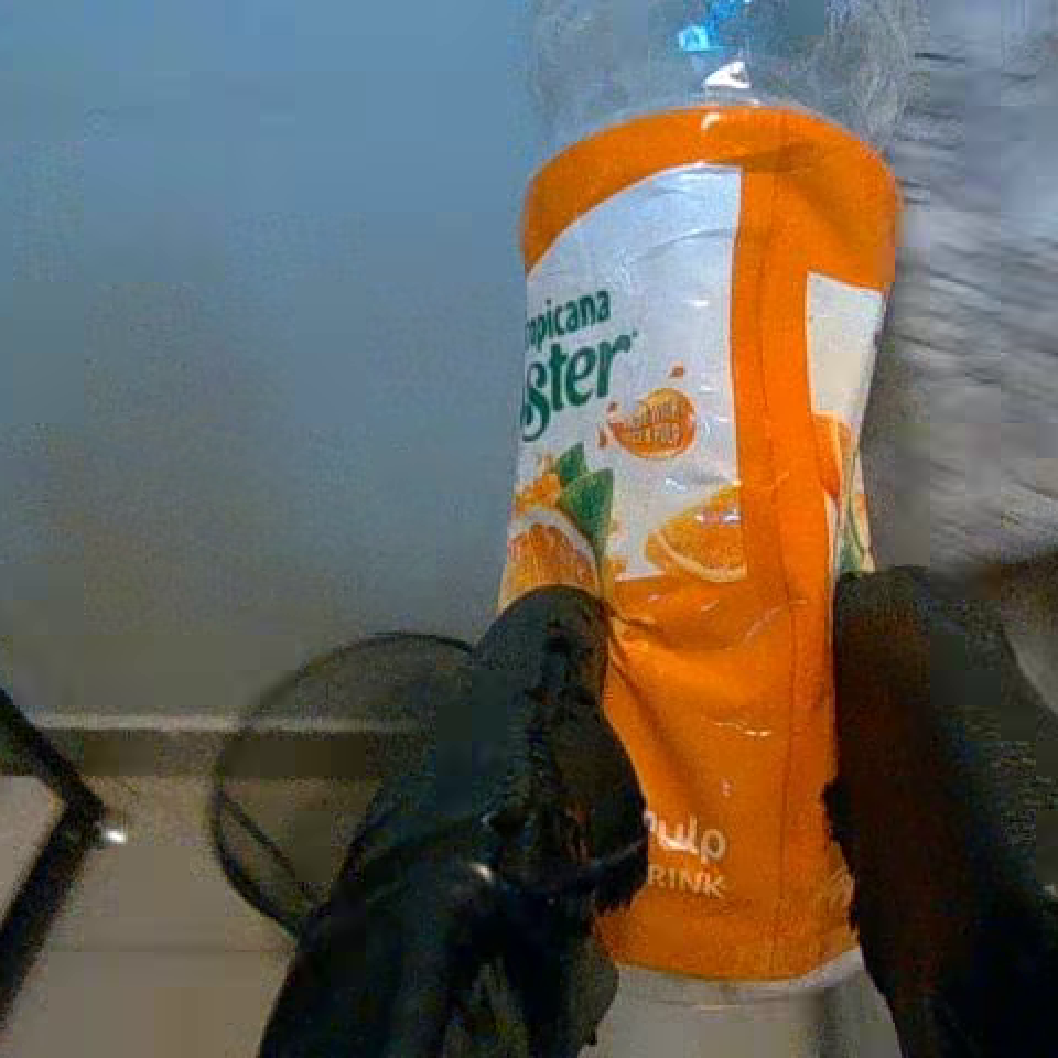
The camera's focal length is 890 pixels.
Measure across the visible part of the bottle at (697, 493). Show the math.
Physical size ≈ 4.4 cm
Edge pixels: (516, 484), (866, 503)
Apparent size = √((866 - 516)² + (503 - 484)²) = 351 px
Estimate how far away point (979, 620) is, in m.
0.082
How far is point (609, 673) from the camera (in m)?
0.095
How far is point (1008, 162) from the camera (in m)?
0.275
